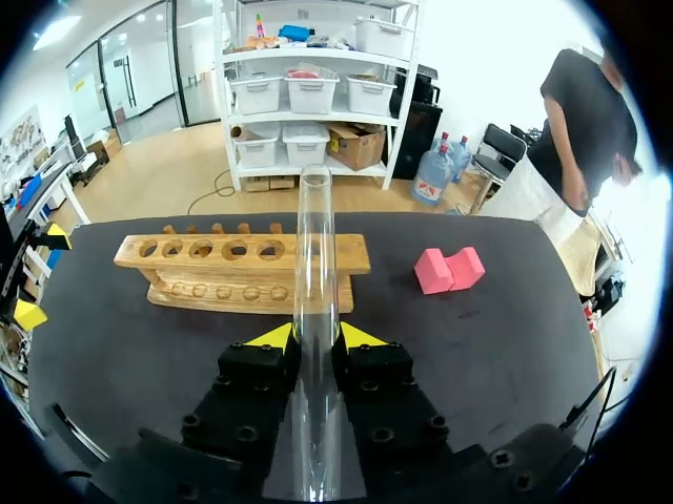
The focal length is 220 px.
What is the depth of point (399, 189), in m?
1.687
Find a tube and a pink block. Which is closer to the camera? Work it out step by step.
Tube: pixel (317, 398), depth: about 8.1 cm
Pink block: pixel (433, 273), depth: about 22.7 cm
Compare the depths: 8.1 < 22.7
Closer: tube
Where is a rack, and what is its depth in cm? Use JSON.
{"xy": [353, 62], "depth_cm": 124.3}
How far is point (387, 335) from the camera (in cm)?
21.1
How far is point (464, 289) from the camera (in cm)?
25.1
